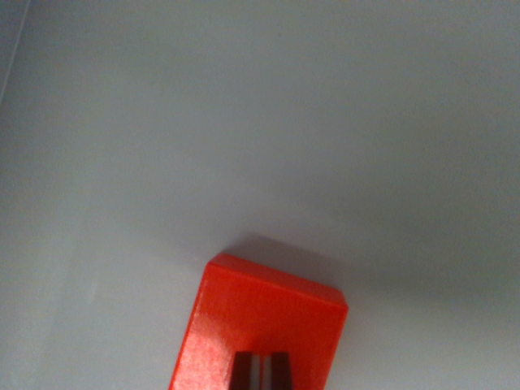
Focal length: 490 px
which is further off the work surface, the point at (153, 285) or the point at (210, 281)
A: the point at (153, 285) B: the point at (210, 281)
B
